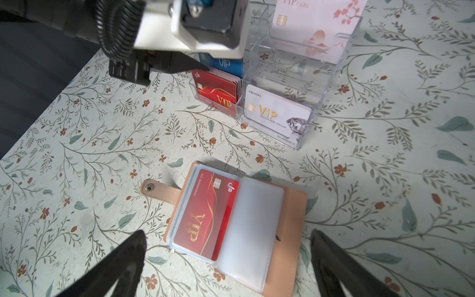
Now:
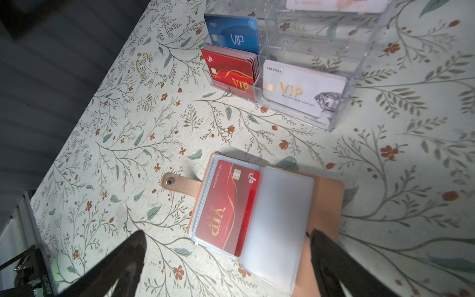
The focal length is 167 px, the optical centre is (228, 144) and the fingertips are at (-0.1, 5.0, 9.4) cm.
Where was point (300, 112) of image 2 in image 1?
[275, 131]
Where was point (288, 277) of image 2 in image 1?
[260, 276]
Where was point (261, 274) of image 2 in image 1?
[236, 276]
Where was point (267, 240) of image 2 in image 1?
[243, 243]
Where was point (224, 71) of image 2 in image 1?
[210, 87]
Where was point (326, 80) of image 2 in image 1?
[296, 108]
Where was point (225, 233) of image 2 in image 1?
[204, 238]
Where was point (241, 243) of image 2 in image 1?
[218, 248]
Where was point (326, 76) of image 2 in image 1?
[296, 105]
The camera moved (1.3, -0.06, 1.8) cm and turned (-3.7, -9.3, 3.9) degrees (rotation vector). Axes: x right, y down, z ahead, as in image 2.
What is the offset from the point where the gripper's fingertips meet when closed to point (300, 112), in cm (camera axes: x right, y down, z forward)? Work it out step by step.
Match in image 1: (275, 131)
Lens distortion: small
With the camera's turn undone = (275, 131) rotated by (3.7, 9.3, -3.9) degrees = (305, 115)
Parallax in x = 305 − 300 = 5 px, too small to triangulate
Depth ≈ 19.3 cm
Right of the camera ≈ 8.4 cm
Down from the camera ≈ -3.5 cm
Offset = (right, down, depth) − fingertips = (8.4, -3.5, 19.3) − (-0.1, 5.0, 9.4) = (8.5, -8.5, 9.9) cm
Is that point where the fingertips would close? no
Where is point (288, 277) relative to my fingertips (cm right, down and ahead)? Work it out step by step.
Match in image 1: (260, 276)
Lens distortion: small
With the camera's turn undone = (260, 276) rotated by (3.7, 9.3, -3.9) degrees = (296, 262)
Parallax in y = 262 − 277 = -15 px
Pixels from centre = 262 − 144 = 118 px
Depth = (focal length × move down − pixels from centre × move ahead) / parallax = (167 × (-0.06) − 118 × 1.8) / (-15) = (-10.02 − 212.4) / (-15) = -222.42 / (-15) = 14.8 cm
Right of the camera ≈ 5.3 cm
Down from the camera ≈ 11.0 cm
Offset = (right, down, depth) − fingertips = (5.3, 11.0, 14.8) − (-0.1, 5.0, 9.4) = (5.4, 6.0, 5.4) cm
Is that point where the fingertips would close? no
